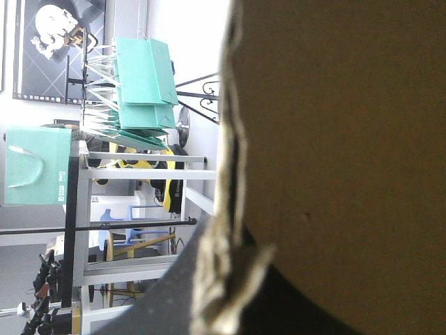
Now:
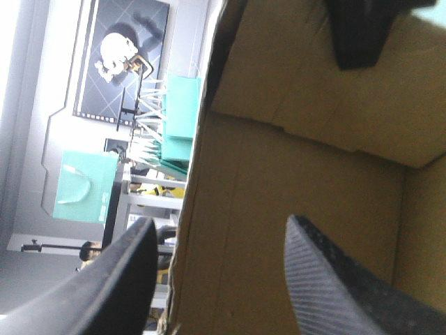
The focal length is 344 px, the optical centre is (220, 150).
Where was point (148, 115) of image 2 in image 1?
[98, 83]
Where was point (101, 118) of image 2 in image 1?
[46, 99]
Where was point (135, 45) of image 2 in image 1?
[74, 17]
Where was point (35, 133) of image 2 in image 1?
out of view
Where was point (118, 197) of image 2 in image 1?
[76, 173]
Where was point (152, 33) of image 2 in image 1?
[91, 2]
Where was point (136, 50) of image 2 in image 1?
[76, 22]
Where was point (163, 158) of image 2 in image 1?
[122, 127]
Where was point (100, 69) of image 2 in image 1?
[38, 45]
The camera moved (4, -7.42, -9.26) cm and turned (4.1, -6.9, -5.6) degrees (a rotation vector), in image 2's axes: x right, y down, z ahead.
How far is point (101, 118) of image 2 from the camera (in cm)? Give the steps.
Match in image 1: (46, 99)
Lens distortion: small
Without the rotation = (46, 99) rotated by (-4.1, 6.9, 5.6) degrees = (101, 112)
Shift in y = 112 - 118 = -6 px, too small to triangulate
Depth by eye ≈ 537.4 cm
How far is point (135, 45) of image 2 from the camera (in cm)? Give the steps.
Match in image 1: (74, 17)
Lens distortion: small
Without the rotation = (74, 17) rotated by (-4.1, 6.9, 5.6) degrees = (135, 38)
Shift in y = 38 - 45 = -7 px, too small to triangulate
Depth by eye ≈ 537.6 cm
